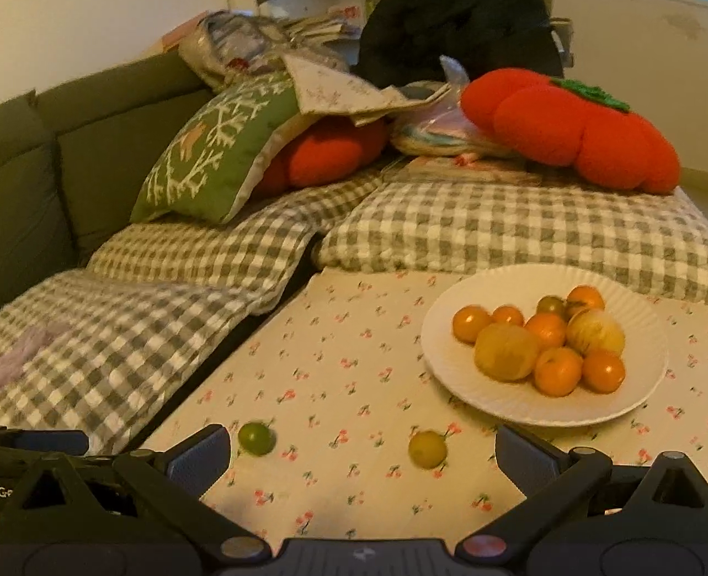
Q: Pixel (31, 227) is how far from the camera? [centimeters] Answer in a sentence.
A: Along the camera's viewing axis, pixel (31, 227) is 61.5 centimeters out.
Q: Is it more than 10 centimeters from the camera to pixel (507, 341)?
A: Yes.
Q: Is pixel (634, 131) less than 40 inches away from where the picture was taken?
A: Yes.
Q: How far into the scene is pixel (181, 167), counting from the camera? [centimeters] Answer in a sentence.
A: From the viewpoint of this photo, pixel (181, 167) is 59.7 centimeters away.
